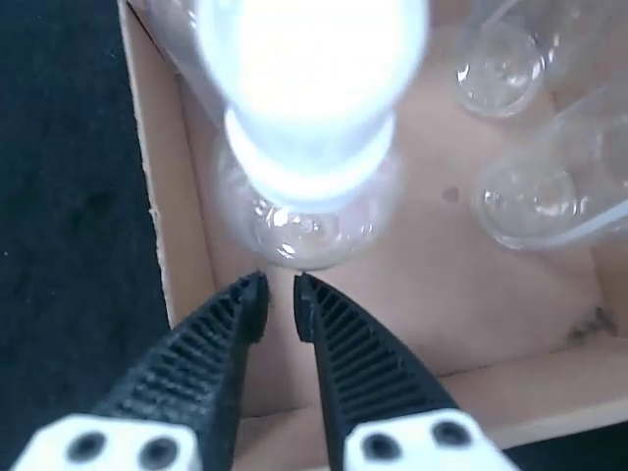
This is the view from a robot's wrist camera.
Q: how far away is the box at (162, 230) from the camera in this shot
A: Looking through the camera, the box at (162, 230) is about 12.7 centimetres away.
Q: nearer the camera? the point at (535, 365) or the point at (306, 304)
A: Between the point at (535, 365) and the point at (306, 304), the one more in the foreground is the point at (306, 304).
Q: what depth is the point at (136, 443) at
A: In this image, the depth of the point at (136, 443) is roughly 7.4 centimetres.
Q: What's the depth to the point at (54, 177)?
A: The point at (54, 177) sits 18.2 centimetres from the camera.
